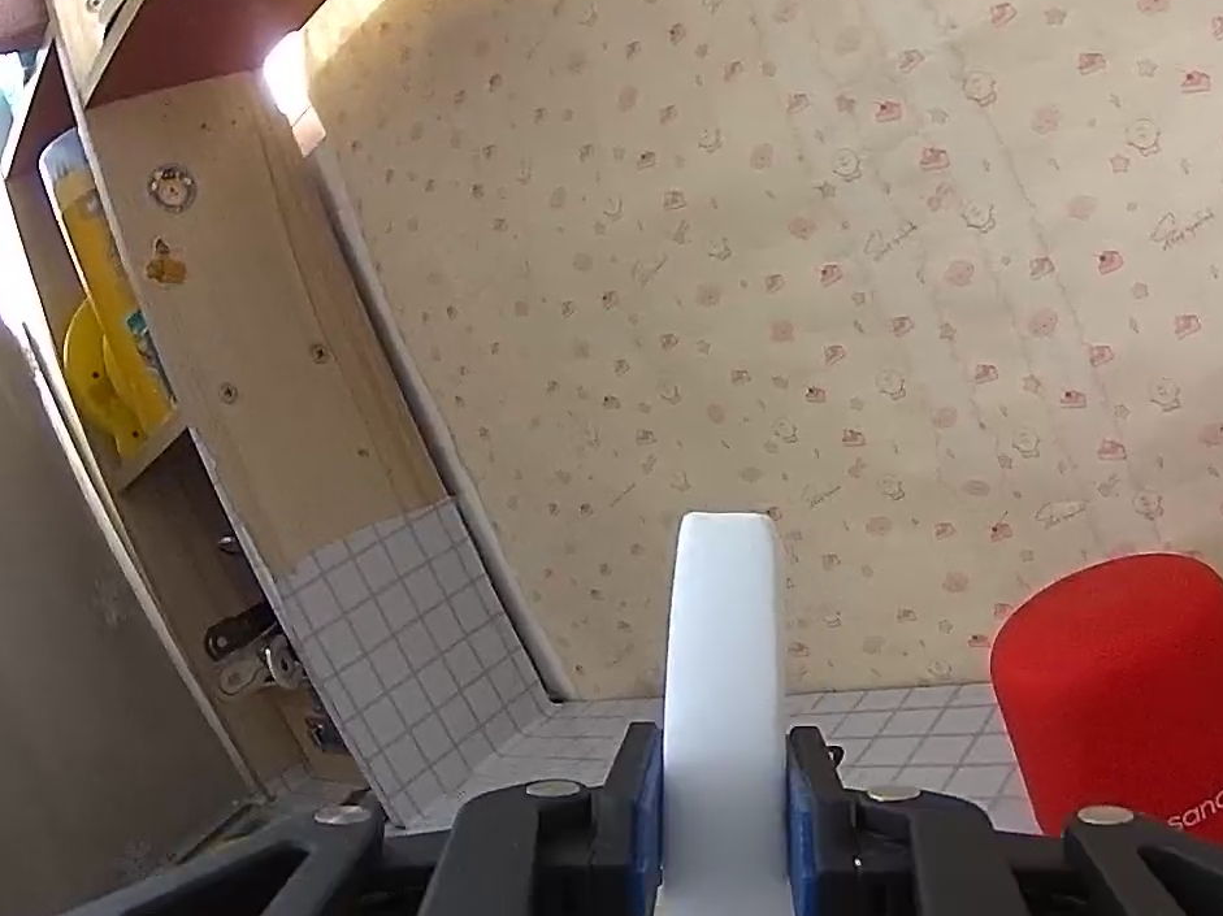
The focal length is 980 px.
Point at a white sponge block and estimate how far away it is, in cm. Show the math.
Pixel: (724, 686)
Edges: (664, 762), (784, 760)
Span in the image = √((784 − 664)² + (762 − 760)²) = 120 px
Physical span ≈ 1.4 cm
Distance = focal length × physical span / span in the image = 980 × 1.4 / 120 = 11.4 cm
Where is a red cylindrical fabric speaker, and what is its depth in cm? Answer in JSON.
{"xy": [1128, 691], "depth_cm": 23.8}
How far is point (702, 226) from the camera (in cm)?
39.0
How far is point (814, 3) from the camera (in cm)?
32.3
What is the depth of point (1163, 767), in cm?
23.8
